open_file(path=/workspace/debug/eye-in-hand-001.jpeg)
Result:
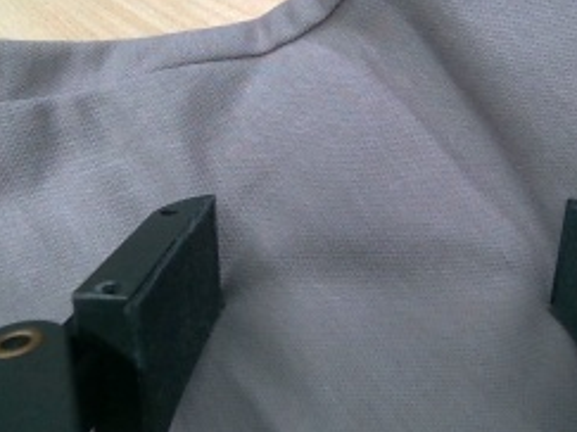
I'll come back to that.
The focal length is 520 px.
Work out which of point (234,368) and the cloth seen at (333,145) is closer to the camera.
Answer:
Between the cloth seen at (333,145) and point (234,368), the nearer to the camera turns out to be point (234,368).
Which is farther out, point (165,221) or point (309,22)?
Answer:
Seen from the camera, of point (165,221) and point (309,22) the further one is point (309,22).
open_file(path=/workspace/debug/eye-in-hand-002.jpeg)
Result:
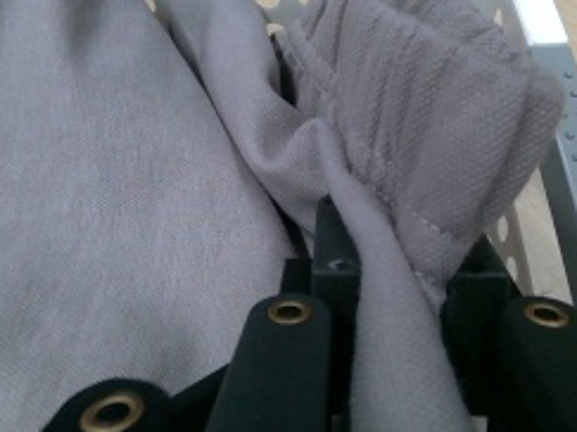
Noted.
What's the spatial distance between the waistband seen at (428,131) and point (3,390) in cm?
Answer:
Measured in 3D, the distance from the waistband seen at (428,131) to point (3,390) is 9.4 cm.
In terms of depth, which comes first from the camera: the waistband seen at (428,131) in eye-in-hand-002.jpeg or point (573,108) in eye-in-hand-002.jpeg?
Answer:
Of the waistband seen at (428,131) in eye-in-hand-002.jpeg and point (573,108) in eye-in-hand-002.jpeg, the shallower in depth is the waistband seen at (428,131) in eye-in-hand-002.jpeg.
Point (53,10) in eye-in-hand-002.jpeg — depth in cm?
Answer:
Along the camera's viewing axis, point (53,10) in eye-in-hand-002.jpeg is 14.5 cm out.
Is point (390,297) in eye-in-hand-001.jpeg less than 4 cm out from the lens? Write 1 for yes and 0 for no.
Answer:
0
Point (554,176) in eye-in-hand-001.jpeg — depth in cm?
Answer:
The distance between the camera and point (554,176) in eye-in-hand-001.jpeg comes out to 10.6 cm.
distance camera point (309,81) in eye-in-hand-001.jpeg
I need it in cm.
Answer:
Relative to the camera, point (309,81) in eye-in-hand-001.jpeg sits at a depth of 13.9 cm.
